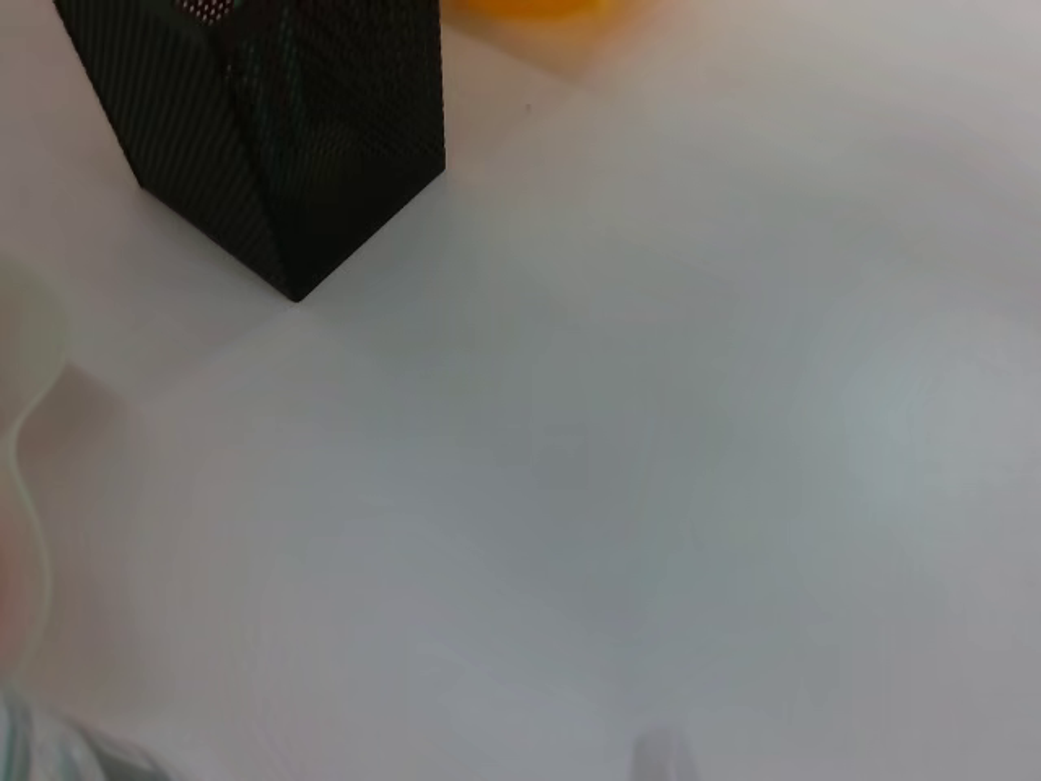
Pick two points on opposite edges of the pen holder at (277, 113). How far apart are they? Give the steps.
Real span ≈ 9.6 cm
Edge pixels: (122, 150), (444, 150)
Apparent span = 444 - 122 = 322 px
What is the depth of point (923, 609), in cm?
26.3
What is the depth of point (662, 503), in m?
0.274
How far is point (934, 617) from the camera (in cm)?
26.2
